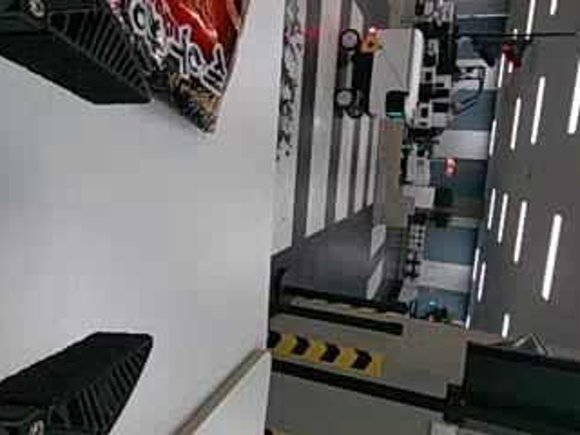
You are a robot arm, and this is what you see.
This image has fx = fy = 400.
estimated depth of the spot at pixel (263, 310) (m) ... 0.65
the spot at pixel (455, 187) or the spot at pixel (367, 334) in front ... spot at pixel (367, 334)
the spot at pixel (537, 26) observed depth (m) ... 7.98
